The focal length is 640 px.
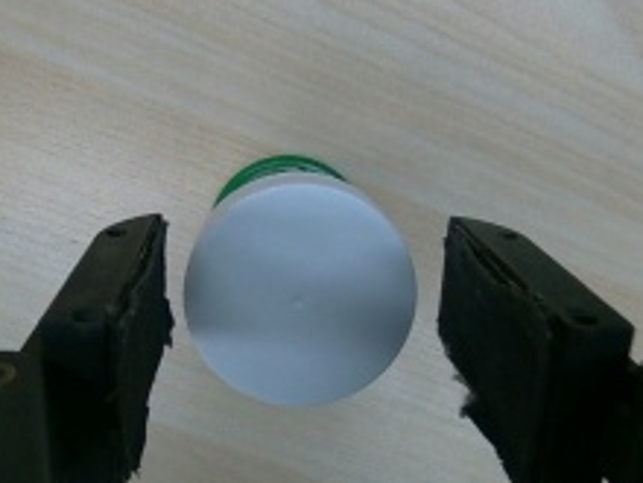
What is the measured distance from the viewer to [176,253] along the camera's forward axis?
6.31 inches

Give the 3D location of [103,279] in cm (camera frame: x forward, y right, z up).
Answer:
(7.9, -2.8, -0.5)

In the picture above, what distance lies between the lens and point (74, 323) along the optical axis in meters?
0.070

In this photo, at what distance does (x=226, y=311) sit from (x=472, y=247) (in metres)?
0.037

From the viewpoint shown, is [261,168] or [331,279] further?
[261,168]

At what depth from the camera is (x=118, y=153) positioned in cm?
15.3

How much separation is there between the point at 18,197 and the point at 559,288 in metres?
0.129

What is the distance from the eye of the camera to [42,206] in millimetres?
154

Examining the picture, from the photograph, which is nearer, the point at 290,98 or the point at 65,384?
the point at 65,384

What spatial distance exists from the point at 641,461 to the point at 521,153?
10.4cm

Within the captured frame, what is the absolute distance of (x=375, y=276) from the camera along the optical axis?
0.297 feet

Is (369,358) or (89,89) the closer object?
(369,358)

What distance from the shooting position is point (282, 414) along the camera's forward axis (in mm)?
171

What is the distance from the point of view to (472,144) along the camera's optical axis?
0.160m

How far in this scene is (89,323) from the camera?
70mm

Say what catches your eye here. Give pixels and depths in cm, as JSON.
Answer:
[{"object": "white-capped bottle", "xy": [299, 291], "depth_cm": 9.0}]

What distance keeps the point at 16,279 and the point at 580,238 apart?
144 millimetres

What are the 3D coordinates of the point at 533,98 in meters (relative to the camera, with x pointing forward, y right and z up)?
(0.159, 0.051, 0.035)
